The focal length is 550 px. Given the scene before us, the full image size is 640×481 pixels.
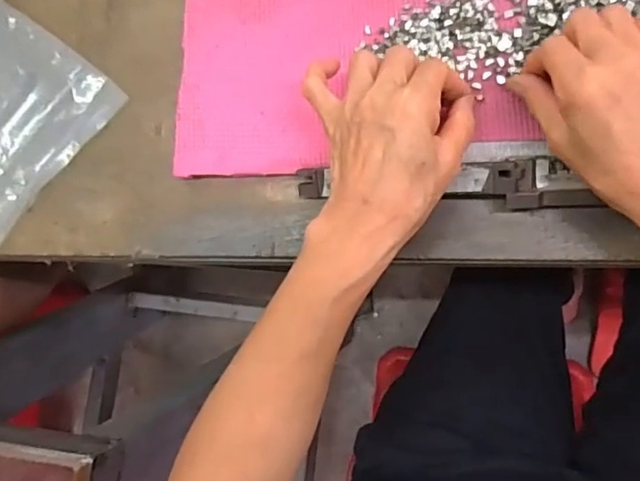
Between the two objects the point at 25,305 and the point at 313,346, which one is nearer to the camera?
the point at 313,346

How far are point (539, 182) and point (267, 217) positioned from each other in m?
0.190

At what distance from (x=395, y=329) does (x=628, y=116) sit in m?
0.830

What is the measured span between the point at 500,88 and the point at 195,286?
34.23 inches

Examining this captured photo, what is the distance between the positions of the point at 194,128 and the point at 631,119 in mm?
290

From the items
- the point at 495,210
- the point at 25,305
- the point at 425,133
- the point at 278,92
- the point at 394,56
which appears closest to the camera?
the point at 425,133

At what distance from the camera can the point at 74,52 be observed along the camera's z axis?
44.5 cm

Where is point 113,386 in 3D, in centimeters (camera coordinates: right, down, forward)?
(-36.8, 26.3, 104.9)

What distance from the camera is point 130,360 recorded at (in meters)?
1.110

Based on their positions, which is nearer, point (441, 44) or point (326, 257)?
point (326, 257)

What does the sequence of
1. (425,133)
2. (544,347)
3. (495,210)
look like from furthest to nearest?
(544,347) > (495,210) > (425,133)

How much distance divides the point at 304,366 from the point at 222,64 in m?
0.232

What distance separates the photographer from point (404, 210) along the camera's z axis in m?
0.303

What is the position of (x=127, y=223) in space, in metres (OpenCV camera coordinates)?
(-0.142, -0.013, 0.428)

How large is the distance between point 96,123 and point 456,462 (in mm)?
403

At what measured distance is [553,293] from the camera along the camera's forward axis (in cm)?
58.1

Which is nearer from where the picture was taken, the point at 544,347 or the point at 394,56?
the point at 394,56

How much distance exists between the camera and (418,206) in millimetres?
304

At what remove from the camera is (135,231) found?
427 mm

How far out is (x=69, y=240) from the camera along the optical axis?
436mm

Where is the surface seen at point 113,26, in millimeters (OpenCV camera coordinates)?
(-160, -168, 444)

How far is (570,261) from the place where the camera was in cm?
34.7

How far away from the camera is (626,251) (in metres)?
0.338
